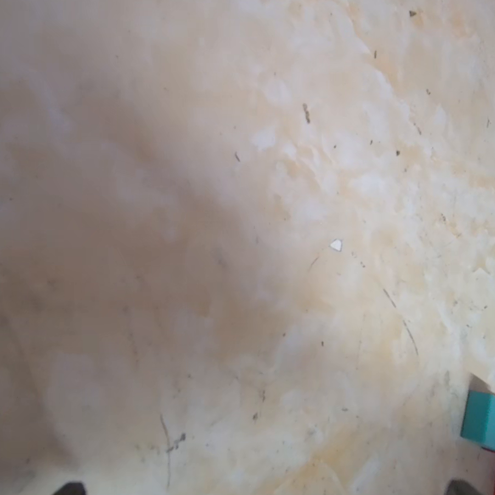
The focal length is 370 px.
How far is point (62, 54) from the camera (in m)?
0.110
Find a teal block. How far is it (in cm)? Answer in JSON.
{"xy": [485, 417], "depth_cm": 23.5}
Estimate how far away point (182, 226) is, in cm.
13.2
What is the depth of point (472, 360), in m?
0.252
